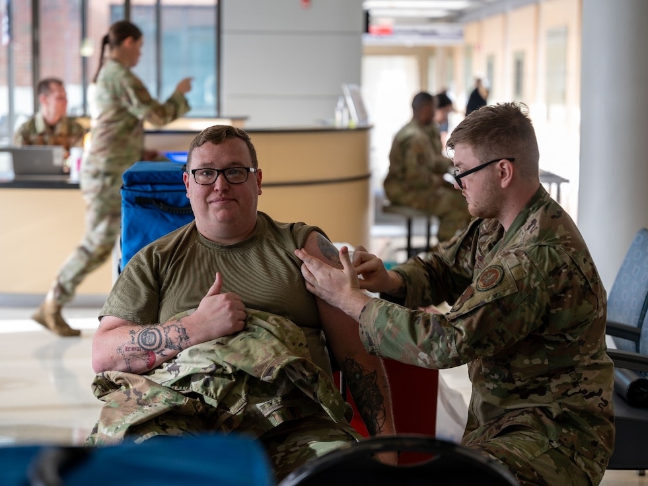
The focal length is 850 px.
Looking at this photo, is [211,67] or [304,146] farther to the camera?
[211,67]

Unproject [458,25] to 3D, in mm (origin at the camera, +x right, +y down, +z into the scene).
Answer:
(3294, -5347, 20857)

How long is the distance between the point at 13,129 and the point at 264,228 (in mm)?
9753

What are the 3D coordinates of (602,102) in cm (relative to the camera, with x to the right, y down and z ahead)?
(135, -69, 414)

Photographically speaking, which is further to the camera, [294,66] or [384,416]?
[294,66]

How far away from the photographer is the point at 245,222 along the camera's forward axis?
2.12m

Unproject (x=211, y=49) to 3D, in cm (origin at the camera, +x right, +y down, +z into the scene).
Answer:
(-140, -241, 1054)

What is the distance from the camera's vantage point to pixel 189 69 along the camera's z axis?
10.6 meters

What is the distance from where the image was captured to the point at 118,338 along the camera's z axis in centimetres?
195

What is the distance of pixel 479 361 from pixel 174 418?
0.68m

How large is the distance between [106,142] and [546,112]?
11952 millimetres

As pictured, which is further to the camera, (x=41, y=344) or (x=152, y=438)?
(x=41, y=344)

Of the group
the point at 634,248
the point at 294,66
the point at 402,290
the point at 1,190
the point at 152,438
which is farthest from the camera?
the point at 294,66

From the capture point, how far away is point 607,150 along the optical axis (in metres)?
4.13

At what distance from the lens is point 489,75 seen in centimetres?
2032

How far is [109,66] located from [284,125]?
16.9ft

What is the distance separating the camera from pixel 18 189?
212 inches

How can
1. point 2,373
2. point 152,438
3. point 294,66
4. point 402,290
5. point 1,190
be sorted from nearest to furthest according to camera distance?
point 152,438 < point 402,290 < point 2,373 < point 1,190 < point 294,66

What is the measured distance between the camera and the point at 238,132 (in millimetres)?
2154

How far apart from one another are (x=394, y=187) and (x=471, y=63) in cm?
1696

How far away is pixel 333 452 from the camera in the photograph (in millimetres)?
1135

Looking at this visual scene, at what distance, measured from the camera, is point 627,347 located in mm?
2815

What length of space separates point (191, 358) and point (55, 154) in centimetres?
409
